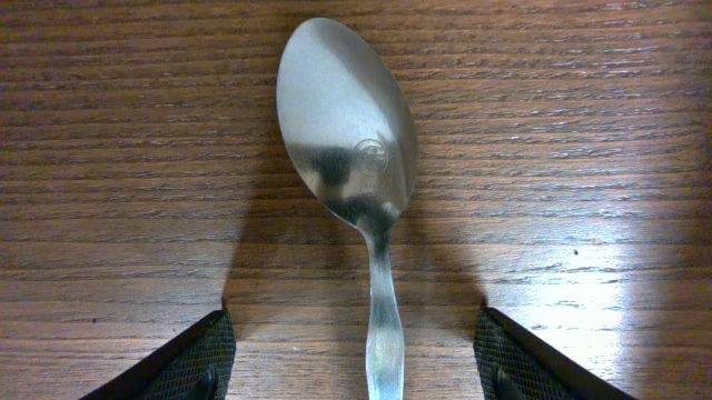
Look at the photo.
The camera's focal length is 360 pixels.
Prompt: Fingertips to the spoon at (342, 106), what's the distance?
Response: ~5.8 cm

